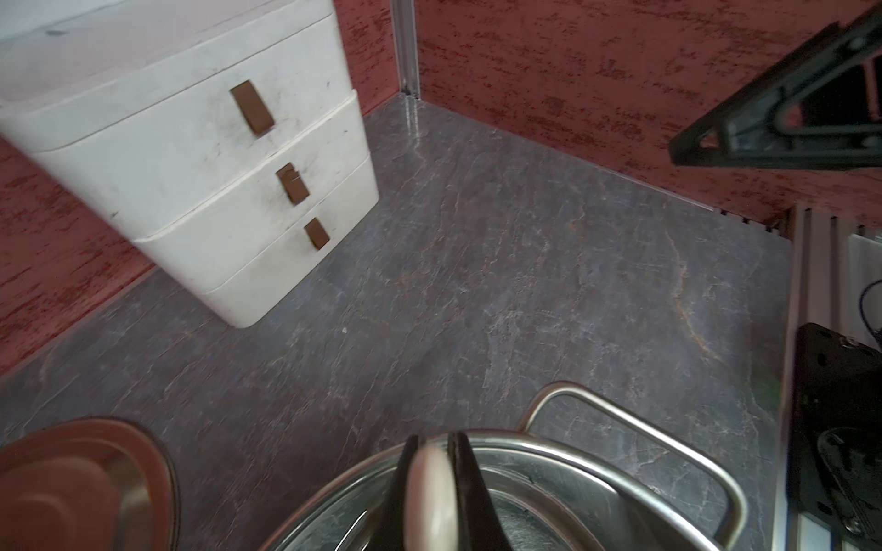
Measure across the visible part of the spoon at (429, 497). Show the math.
True size ≈ 1.1 cm
Edge pixels: (404, 497), (456, 497)
Apparent size = 456 - 404 = 52 px
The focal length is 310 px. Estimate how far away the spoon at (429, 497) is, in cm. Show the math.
Depth = focal length * true size / apparent size = 310 * 1.1 / 52 = 6.6 cm
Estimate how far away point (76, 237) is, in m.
0.377
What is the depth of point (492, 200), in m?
0.489
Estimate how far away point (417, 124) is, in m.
0.610
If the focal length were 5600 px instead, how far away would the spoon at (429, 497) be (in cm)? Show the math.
Depth = focal length * true size / apparent size = 5600 * 1.1 / 52 = 118.5 cm
